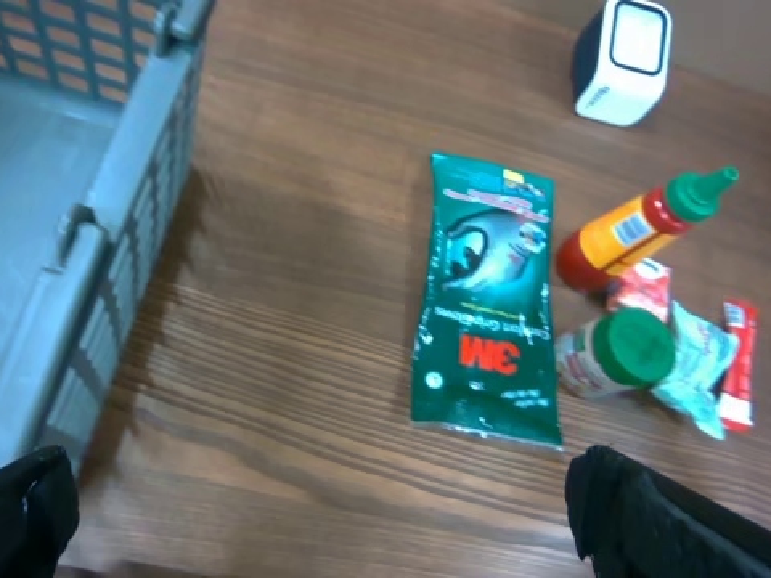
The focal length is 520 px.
<question>What's the minimum gripper opening that fits around the sauce bottle at (636, 230), in cm? A rough figure will do.</question>
<answer>Roughly 5 centimeters.</answer>
<question>I want to know how far the sauce bottle at (636, 230) is from the camera. Give it in cm. A rough figure will do.</question>
<answer>Roughly 45 centimeters.</answer>
<question>how long is the sauce bottle at (636, 230) actually, not in the image
Give it in cm. A rough figure will do.</question>
<answer>Roughly 18 centimeters.</answer>
<question>Tell which is farther away: the green pouch or the red packet at (739, 312).</question>
<answer>The red packet.</answer>
